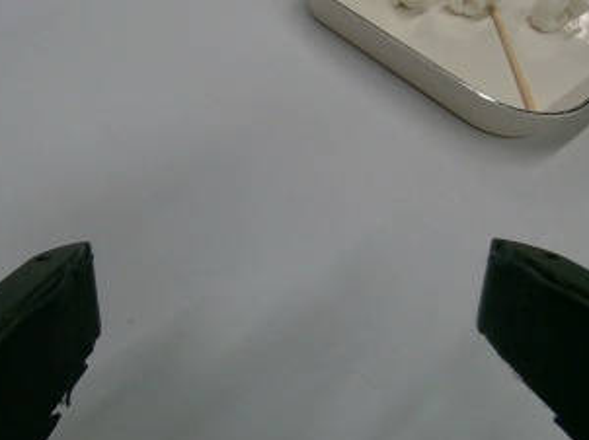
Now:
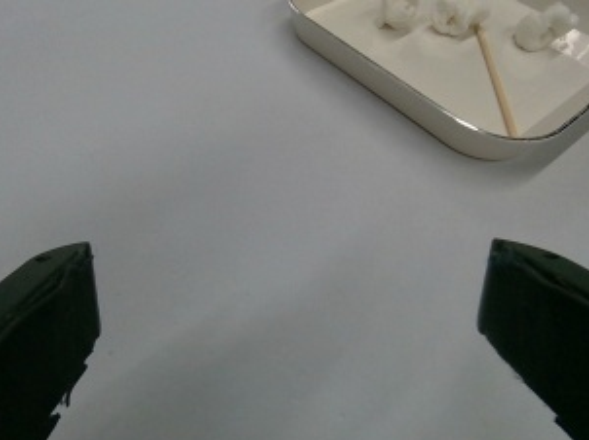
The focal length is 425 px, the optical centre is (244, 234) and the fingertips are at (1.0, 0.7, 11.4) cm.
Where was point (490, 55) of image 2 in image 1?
[506, 35]
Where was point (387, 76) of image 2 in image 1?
[405, 50]
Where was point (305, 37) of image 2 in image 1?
[320, 15]
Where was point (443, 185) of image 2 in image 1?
[463, 161]
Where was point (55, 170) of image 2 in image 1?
[61, 157]
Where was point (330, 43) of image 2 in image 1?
[347, 18]
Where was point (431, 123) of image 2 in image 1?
[450, 99]
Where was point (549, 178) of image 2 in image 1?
[569, 154]
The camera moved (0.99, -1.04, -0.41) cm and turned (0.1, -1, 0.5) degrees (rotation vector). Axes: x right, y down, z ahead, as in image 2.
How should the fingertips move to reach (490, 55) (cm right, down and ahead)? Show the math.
Match in image 1: (506, 35)
Lens distortion: small
With the camera's turn undone = (506, 35) rotated by (-0.1, 1, -0.5) degrees = (514, 31)
Parallax in x = 514 - 490 = 24 px
Pixels from centre = 514 - 244 = 270 px
Depth = (focal length · move right - pixels from centre · move ahead) / parallax = (425 · 0.99 - 270 · (-0.41)) / 24 = (420.75 - (-110.7)) / 24 = 531.45 / 24 = 22.1 cm
Right of the camera ≈ 12.9 cm
Down from the camera ≈ -9.5 cm
From the fingertips = (right, down, depth) - fingertips = (12.9, -9.5, 22.1) - (1.0, 0.7, 11.4) = (11.9, -10.2, 10.7) cm
Between the fingers? no
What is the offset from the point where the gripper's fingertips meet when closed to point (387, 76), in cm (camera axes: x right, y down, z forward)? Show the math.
Match in image 1: (405, 50)
Lens distortion: small
With the camera's turn undone = (405, 50) rotated by (-0.1, 1, -0.5) degrees = (412, 48)
Parallax in y = 48 - 76 = -28 px
Pixels from centre = 48 - 234 = -186 px
Depth = (focal length · move down - pixels from centre · move ahead) / parallax = (425 · (-1.04) - (-186) · (-0.41)) / (-28) = (-442 - 76.26) / (-28) = -518.26 / (-28) = 18.5 cm
Right of the camera = (x - centre x) · depth / focal length = (387 - 244) · 18.5 / 425 = 6.2 cm
Down from the camera = (y - centre y) · depth / focal length = (76 - 234) · 18.5 / 425 = -6.9 cm
From the fingertips = (right, down, depth) - fingertips = (6.2, -6.9, 18.5) - (1.0, 0.7, 11.4) = (5.2, -7.6, 7.1) cm
Between the fingers? no
